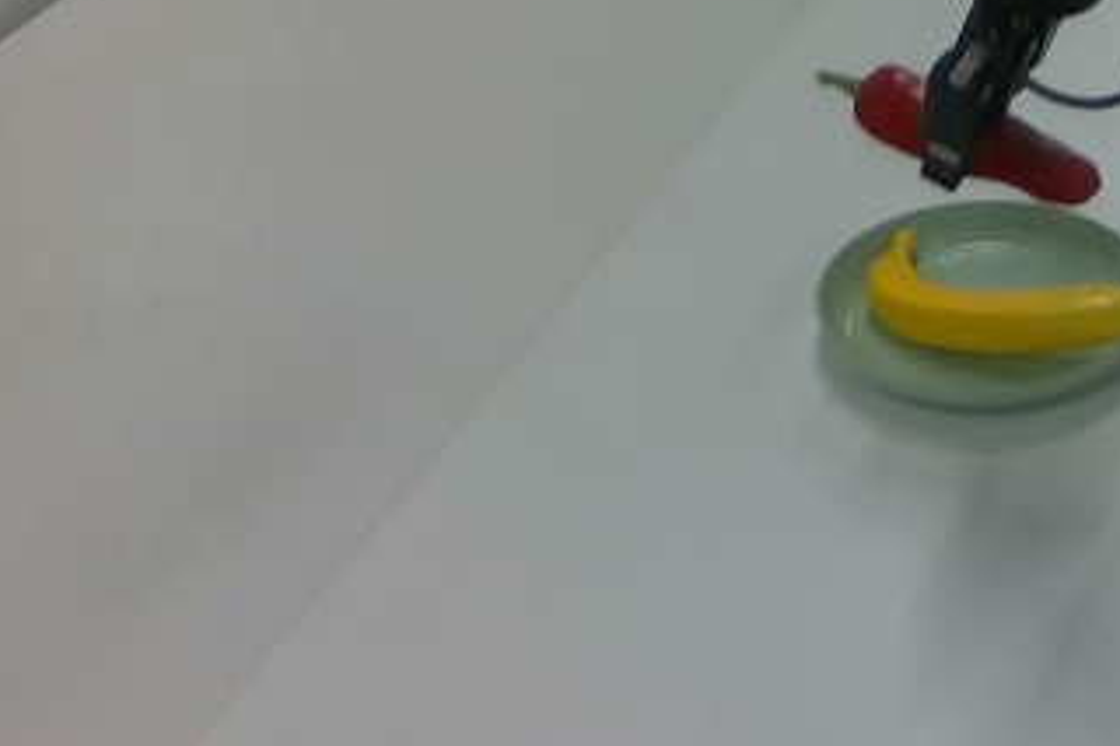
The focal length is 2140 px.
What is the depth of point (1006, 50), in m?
1.01
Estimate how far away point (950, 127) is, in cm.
104.1
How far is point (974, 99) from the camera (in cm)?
100.1
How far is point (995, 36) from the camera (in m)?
1.01
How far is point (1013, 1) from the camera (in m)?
0.99
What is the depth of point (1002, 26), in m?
1.00
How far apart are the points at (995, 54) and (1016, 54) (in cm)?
2.3
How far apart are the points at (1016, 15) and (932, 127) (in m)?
0.08
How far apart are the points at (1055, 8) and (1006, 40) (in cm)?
2.8
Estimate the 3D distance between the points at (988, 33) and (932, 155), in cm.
8.8
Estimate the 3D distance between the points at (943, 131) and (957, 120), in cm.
2.2
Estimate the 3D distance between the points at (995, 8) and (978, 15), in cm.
1.1
